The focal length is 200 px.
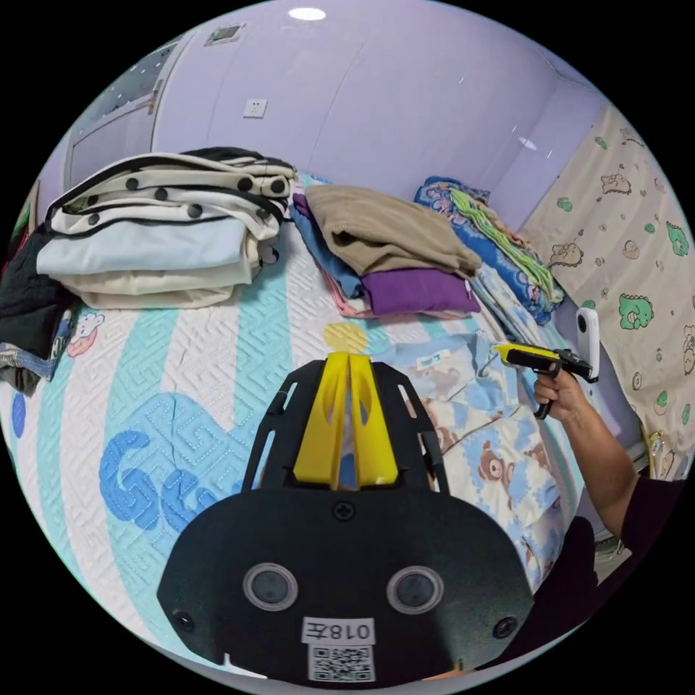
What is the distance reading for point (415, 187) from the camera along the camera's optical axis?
33.89 inches

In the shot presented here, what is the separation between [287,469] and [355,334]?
18.5 centimetres

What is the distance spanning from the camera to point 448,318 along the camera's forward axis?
33.5 centimetres

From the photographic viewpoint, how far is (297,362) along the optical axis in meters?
0.188

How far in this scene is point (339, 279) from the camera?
0.742ft

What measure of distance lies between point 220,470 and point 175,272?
16.6 cm

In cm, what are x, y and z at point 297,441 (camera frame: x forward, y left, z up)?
(7.1, 2.0, -3.3)

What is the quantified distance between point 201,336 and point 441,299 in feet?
0.971

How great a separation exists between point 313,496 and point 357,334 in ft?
0.649

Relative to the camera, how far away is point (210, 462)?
11.3 centimetres

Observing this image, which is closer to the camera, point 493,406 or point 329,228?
point 329,228

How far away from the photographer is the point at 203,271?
0.465 ft

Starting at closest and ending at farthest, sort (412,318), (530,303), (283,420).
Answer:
(283,420)
(412,318)
(530,303)

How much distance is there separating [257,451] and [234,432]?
87 mm

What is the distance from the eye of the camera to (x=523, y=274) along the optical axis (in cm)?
53.6

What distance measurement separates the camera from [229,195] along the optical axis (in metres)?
0.131

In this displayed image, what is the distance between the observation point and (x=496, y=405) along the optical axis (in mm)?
232

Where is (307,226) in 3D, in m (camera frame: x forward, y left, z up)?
(0.285, 0.070, 0.205)

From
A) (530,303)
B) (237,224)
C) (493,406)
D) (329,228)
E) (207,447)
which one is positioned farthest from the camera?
(530,303)

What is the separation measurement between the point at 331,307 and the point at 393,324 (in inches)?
3.39

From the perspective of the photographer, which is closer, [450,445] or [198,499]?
[198,499]

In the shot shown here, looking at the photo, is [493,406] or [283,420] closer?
[283,420]

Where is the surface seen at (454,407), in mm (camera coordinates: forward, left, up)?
(202, -112, -58)
